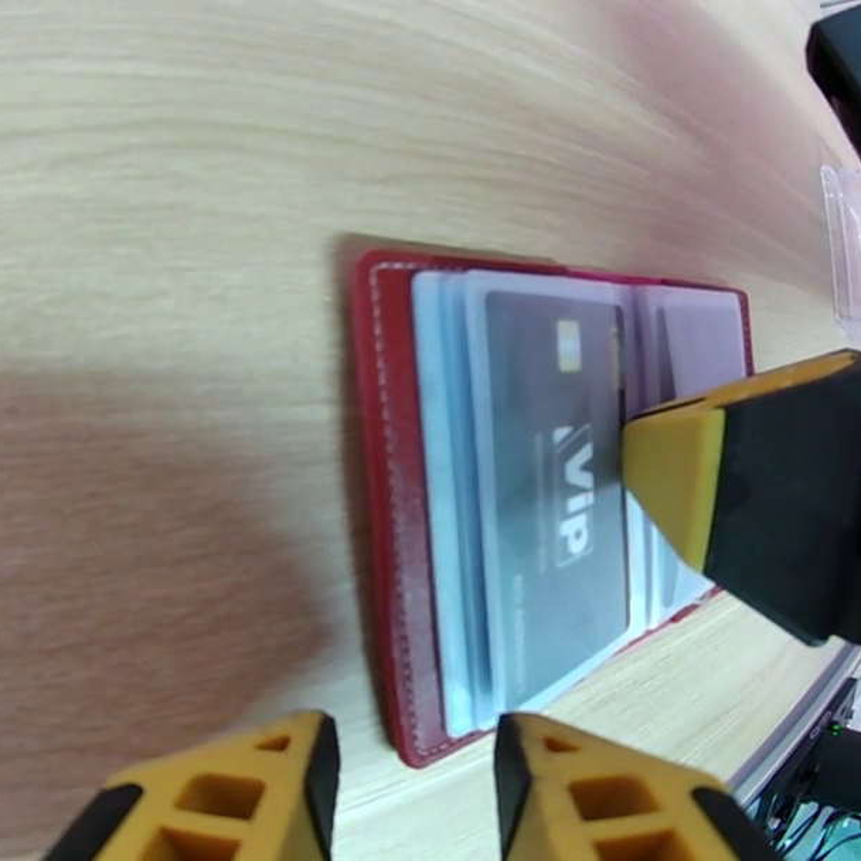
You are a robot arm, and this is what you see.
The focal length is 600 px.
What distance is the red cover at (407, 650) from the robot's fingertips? ~21 mm.
